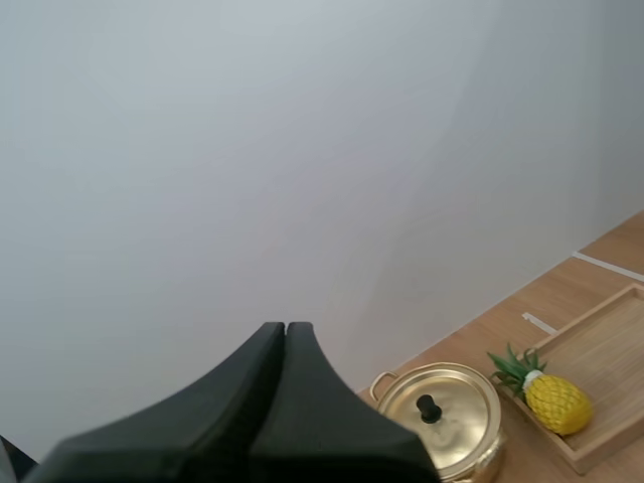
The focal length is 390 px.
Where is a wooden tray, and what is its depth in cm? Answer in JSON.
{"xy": [596, 351], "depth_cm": 53.3}
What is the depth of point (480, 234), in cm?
67.7
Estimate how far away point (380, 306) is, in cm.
67.1
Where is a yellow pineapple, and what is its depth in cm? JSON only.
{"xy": [557, 403], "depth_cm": 44.2}
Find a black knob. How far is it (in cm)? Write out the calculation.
Position in the image: (430, 412)
Edges: (422, 395), (435, 421)
Apparent size = sqrt((435 - 422)**2 + (421 - 395)**2) = 29 px
Physical size ~ 3.4 cm
Depth = focal length * physical size / apparent size = 390 * 3.4 / 29 = 45.7 cm
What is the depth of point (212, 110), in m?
0.520
